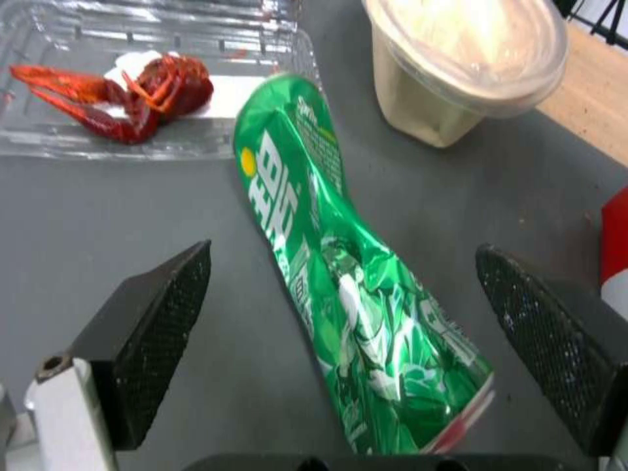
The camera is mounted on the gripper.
How much larger is the depth of the spot at pixel (x=35, y=218) than that of the can at (x=327, y=262), in centimetres? Just the number.
=> 3.0
the camera and the spot at pixel (x=116, y=237) less than 30 cm apart? Reply YES or NO.
=> YES
I'd like the distance from the camera to the spot at pixel (x=337, y=341). (in centimetres) Just the number.
=> 13.7
If I'm looking through this camera, how far away is the spot at pixel (x=390, y=218), in centimetres? Just the number.
=> 21.8
So how far away from us is the spot at pixel (x=348, y=388) in this picture, in centimetres? Just the number.
=> 13.2
What's the distance to the spot at pixel (x=501, y=386) from the camera position, in centimetres? Just the number.
=> 17.5
The spot at pixel (x=133, y=159): less than 40 cm from camera? Reply YES or NO.
=> YES
The can at (x=327, y=262) from the spot at pixel (x=390, y=218), distance, in centimetres? Just the number.
=> 9.4
